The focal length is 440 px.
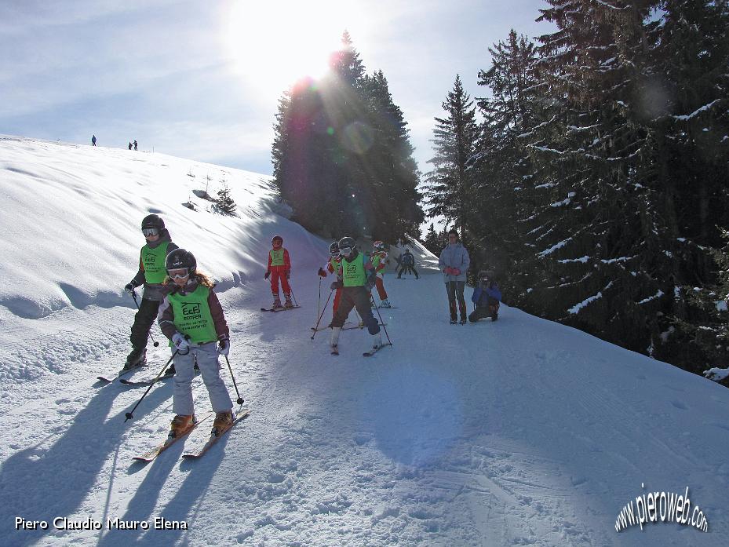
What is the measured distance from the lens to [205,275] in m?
4.78

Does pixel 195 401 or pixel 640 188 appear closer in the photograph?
pixel 195 401

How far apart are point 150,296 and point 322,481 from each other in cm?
405

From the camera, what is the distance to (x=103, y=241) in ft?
35.9

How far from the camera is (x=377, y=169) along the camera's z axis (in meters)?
29.2

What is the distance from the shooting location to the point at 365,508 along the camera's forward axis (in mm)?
3204

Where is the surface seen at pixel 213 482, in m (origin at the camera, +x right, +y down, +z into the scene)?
(-1.25, 1.72, 3.61)

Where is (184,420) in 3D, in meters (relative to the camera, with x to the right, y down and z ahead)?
(-1.84, 1.50, 4.46)

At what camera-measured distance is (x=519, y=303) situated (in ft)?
65.2

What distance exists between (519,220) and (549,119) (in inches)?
185

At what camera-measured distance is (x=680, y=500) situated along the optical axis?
3354 mm

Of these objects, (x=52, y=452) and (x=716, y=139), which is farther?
(x=716, y=139)

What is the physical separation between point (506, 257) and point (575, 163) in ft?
34.2

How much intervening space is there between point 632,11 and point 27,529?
1506cm

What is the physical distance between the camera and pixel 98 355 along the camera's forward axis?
683 cm

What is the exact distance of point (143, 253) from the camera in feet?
20.7

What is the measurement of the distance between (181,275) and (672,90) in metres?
12.7

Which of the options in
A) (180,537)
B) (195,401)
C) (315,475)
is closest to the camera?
(180,537)

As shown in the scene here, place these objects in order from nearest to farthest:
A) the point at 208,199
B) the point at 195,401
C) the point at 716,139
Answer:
the point at 195,401, the point at 716,139, the point at 208,199

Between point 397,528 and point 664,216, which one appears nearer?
point 397,528

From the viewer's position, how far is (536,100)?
1463 cm

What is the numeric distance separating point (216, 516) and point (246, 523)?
10.3 inches

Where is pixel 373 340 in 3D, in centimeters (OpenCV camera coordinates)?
(17, 119, 772)
